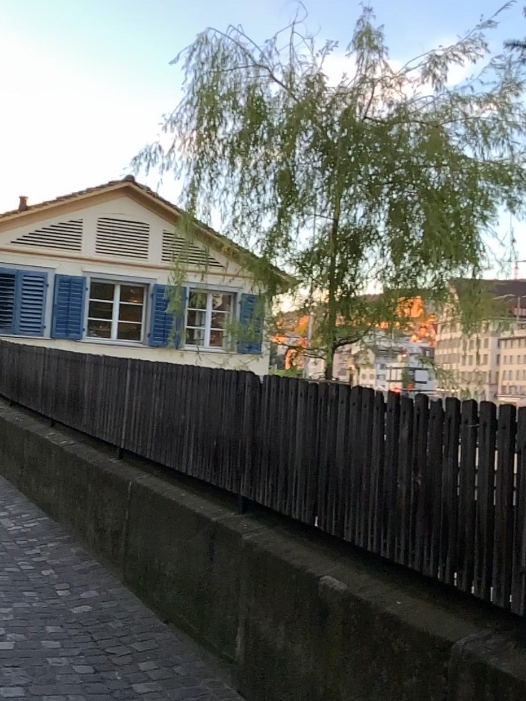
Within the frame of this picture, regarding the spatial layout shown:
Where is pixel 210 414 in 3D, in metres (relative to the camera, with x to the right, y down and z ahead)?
(-0.26, 0.32, 4.46)

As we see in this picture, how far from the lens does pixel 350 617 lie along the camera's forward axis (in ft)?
10.1

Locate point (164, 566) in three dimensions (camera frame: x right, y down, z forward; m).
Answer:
(-0.51, 1.13, 4.65)

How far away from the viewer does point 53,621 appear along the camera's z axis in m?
4.38

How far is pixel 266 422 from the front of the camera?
398cm

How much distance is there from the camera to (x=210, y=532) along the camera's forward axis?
4211 mm

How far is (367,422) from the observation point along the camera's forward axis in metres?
3.32

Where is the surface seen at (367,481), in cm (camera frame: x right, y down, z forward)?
(38, 48, 328)

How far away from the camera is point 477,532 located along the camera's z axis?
271cm

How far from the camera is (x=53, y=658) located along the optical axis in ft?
12.8

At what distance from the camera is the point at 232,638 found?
3.88 m

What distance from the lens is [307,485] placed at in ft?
11.9
